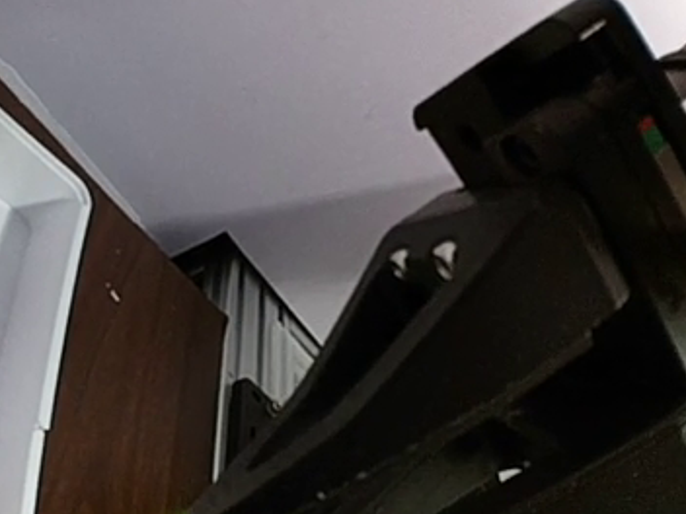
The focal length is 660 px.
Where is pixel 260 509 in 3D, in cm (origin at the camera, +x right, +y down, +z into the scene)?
(-1.2, 3.9, 9.5)

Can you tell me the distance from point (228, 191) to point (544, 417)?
0.407 meters

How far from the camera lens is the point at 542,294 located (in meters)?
0.088

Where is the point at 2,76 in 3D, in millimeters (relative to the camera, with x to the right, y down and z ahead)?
(-226, -122, 387)

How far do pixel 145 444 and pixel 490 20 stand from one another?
1.112ft

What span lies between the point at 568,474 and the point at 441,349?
3.0 cm

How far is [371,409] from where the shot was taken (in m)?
0.092

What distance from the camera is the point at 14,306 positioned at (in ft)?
0.862

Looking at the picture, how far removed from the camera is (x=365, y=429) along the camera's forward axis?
9.3 centimetres

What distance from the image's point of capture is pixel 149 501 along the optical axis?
0.317 m

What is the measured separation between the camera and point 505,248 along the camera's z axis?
0.089m

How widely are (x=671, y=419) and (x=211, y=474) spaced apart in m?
0.333

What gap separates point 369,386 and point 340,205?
421 millimetres

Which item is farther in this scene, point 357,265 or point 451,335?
point 357,265

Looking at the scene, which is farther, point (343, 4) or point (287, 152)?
point (287, 152)

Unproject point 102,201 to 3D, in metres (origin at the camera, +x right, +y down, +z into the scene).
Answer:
(-0.150, -0.035, 0.389)

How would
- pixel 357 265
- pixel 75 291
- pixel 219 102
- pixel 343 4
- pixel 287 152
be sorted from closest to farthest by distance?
pixel 75 291 → pixel 343 4 → pixel 219 102 → pixel 287 152 → pixel 357 265

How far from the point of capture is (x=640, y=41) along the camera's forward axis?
9.4 cm

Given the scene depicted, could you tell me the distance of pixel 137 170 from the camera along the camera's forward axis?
0.467 m

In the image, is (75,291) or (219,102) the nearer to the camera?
(75,291)

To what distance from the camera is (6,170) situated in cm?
28.3

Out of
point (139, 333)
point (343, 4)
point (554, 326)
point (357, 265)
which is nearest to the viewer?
point (554, 326)

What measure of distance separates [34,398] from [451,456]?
170 mm
